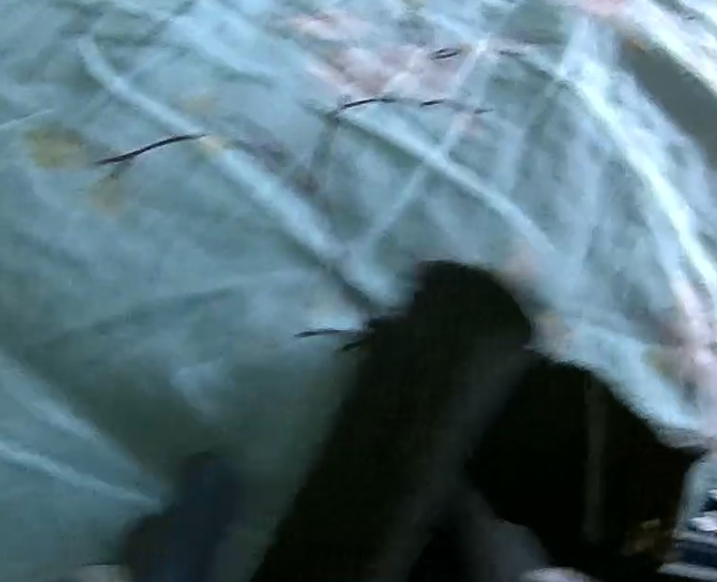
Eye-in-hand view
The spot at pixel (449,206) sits 162 millimeters from the camera.
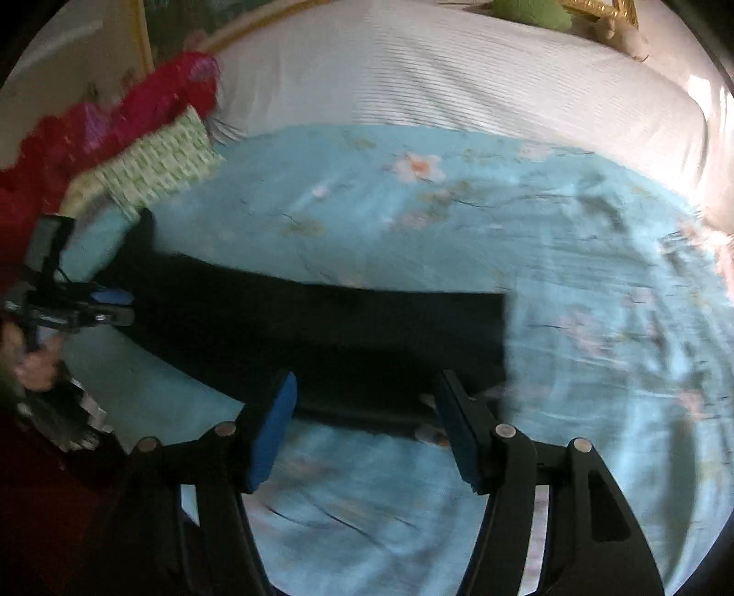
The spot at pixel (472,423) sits 77 millimeters from the camera.
